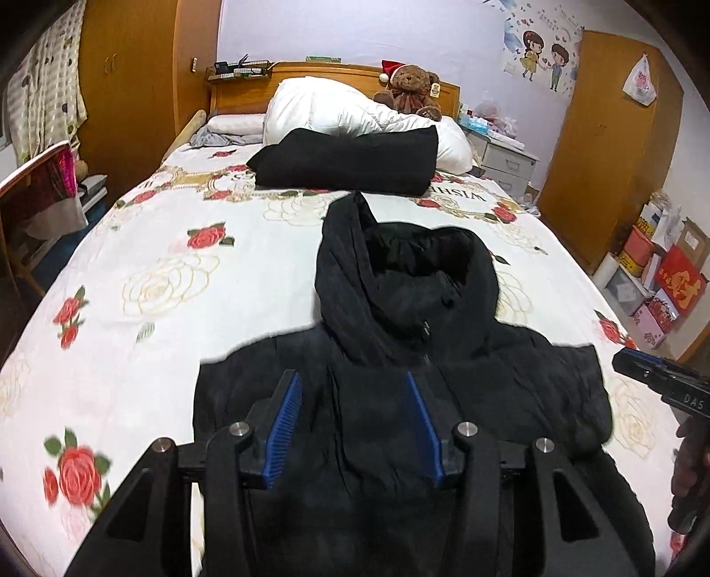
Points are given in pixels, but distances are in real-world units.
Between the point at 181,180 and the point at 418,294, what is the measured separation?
0.864 m

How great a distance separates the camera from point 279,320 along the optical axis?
0.368 metres

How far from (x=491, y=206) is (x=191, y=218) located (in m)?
0.914

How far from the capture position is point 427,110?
102.3 cm

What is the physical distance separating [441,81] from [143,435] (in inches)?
74.28

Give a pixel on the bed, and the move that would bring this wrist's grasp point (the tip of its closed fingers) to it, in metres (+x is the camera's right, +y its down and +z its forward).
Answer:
(155,266), offset (-0.377, -0.109, 0.294)

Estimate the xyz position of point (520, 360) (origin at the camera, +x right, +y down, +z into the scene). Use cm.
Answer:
(22.3, 7.3, 30.4)

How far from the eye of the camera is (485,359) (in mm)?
303

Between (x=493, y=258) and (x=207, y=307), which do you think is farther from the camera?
(x=493, y=258)

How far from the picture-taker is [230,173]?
0.778 metres

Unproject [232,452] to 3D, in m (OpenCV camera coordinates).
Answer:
(-0.033, 0.041, 0.063)

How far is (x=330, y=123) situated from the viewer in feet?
2.705

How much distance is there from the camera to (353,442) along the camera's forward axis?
0.205m

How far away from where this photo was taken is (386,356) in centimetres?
29.9

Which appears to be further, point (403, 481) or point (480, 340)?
point (480, 340)

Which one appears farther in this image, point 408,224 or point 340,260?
point 408,224

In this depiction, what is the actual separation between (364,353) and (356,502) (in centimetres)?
16.1

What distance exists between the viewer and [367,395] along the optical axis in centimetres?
23.6
